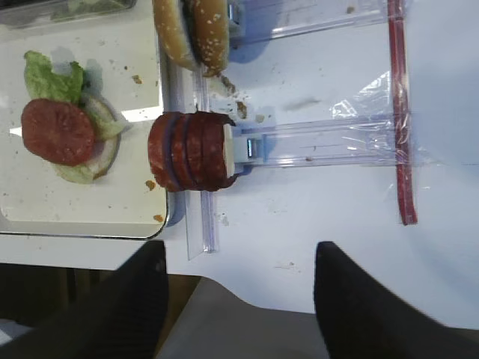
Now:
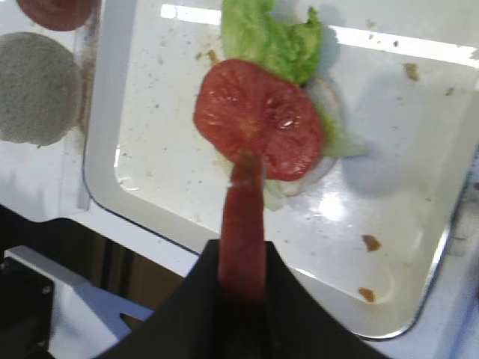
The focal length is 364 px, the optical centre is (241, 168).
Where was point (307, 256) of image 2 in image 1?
[123, 210]
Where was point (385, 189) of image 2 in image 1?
hidden
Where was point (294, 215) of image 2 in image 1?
[109, 187]
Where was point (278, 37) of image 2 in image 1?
[56, 81]
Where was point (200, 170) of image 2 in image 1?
[50, 183]
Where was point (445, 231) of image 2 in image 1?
hidden
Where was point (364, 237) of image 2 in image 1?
[146, 183]
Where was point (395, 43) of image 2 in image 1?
[125, 67]
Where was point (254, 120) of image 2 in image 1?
[54, 130]
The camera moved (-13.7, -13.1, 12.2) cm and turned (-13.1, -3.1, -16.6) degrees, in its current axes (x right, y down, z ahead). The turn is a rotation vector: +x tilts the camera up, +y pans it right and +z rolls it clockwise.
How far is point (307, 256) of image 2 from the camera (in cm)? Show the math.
Match in image 1: (123, 210)
Lens distortion: small
With the camera's turn undone = (123, 210) rotated by (13.1, 3.1, 16.6) degrees = (148, 95)
Disparity in y = 95 - 256 = -161 px
Pixels from centre = 95 - 168 = -73 px
Depth = (focal length * move down - pixels from centre * move ahead) / disparity = (364 * (-13.1) - (-73) * 12.2) / (-161) = (-4768.4 - (-890.6)) / (-161) = -3877.8 / (-161) = 24.1 cm
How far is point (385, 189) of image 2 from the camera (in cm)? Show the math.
Match in image 1: hidden, so can't triangulate
Estimated depth ~ 21.7 cm
